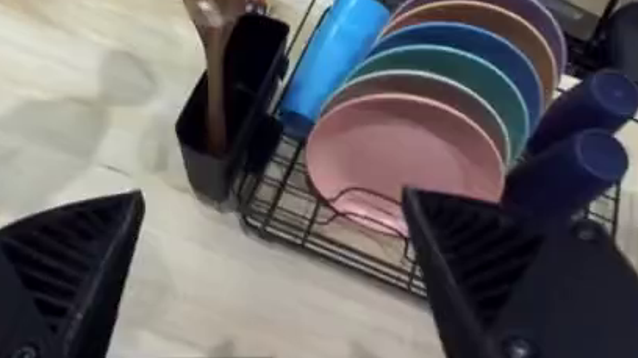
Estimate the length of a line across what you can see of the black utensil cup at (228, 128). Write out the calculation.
Actual size ≈ 17.6 cm
Endpoints: (194, 192), (285, 24)
Size in the image = √((285 − 194)² + (192 − 24)²) = 191 px
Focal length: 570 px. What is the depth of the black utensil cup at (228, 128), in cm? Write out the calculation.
Distance from the camera = focal length × actual size ÷ size in the image = 570 × 17.6 ÷ 191 = 52.5 cm
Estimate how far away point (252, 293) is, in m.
0.54
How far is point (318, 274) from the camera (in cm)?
55.5
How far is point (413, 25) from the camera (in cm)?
50.2
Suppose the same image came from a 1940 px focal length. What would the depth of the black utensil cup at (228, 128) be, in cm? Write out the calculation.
Distance from the camera = focal length × actual size ÷ size in the image = 1940 × 17.6 ÷ 191 = 178.8 cm
